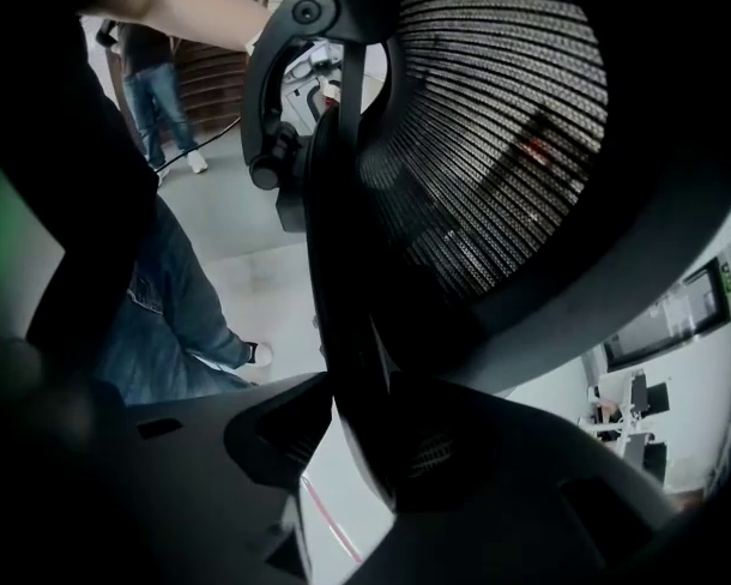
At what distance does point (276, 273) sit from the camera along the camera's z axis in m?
1.115

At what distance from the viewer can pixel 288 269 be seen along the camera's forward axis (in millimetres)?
1150

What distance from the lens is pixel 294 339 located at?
1.003m

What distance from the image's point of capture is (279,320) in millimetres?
1020

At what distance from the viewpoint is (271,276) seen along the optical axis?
1.100 metres

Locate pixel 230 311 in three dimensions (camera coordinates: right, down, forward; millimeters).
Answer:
(-821, 118, 956)

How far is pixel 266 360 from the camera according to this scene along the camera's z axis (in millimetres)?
899

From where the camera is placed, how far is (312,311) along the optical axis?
1.093 metres

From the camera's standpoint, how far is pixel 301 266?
1.183m

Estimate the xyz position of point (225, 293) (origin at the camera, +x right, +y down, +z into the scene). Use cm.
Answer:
(-88.0, 0.9, 98.0)

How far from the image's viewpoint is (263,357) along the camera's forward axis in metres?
0.895
